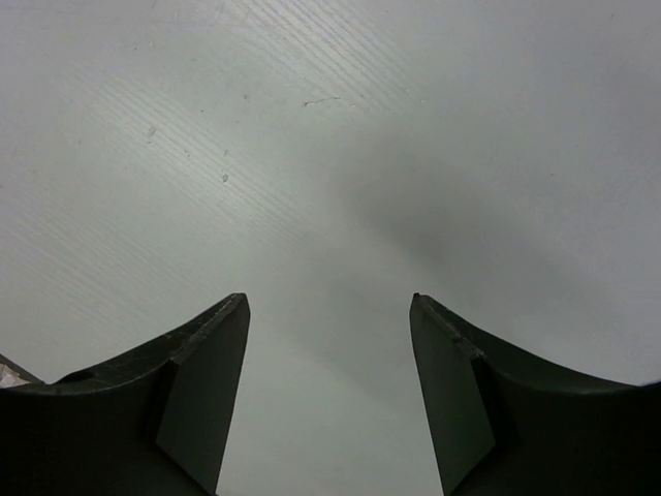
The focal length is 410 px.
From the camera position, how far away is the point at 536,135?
9.21 inches

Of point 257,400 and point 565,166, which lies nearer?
point 565,166

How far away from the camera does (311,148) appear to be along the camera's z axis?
0.804 ft

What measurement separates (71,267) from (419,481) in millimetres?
301

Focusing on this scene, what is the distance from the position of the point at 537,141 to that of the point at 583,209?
2.03 inches

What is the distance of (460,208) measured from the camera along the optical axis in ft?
0.82

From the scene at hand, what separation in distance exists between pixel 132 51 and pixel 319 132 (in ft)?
0.39

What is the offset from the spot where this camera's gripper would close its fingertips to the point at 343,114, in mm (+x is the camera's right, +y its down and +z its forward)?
(10, -98, 89)

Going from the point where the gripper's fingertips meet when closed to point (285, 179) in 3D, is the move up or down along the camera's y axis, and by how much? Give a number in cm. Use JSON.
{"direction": "up", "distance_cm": 6.2}

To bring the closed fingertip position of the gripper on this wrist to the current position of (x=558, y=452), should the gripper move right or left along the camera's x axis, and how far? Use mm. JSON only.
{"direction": "right", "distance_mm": 32}

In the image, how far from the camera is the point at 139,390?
0.226 ft

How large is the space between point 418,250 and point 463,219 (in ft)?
0.11

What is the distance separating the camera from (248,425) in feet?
1.01

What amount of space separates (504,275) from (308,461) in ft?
0.67

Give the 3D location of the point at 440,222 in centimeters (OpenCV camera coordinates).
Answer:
(7.0, -1.5, 25.3)

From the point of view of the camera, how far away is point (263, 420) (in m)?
0.30

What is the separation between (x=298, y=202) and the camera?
255 millimetres

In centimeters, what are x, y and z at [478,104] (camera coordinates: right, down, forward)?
(8.7, -8.1, 23.1)

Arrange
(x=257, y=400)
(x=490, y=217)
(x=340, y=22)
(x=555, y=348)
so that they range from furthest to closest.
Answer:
(x=257, y=400), (x=555, y=348), (x=490, y=217), (x=340, y=22)

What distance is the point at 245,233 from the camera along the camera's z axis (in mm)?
263

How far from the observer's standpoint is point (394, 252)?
26.0 centimetres

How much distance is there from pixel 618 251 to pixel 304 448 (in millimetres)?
257

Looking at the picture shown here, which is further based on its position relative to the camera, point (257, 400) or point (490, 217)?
point (257, 400)

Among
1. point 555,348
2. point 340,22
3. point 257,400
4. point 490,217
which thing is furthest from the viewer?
point 257,400

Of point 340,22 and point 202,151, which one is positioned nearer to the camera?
point 340,22

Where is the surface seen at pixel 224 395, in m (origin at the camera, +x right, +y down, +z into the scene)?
(-0.030, 0.044, 0.119)

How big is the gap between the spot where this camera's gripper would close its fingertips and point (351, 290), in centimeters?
12.2
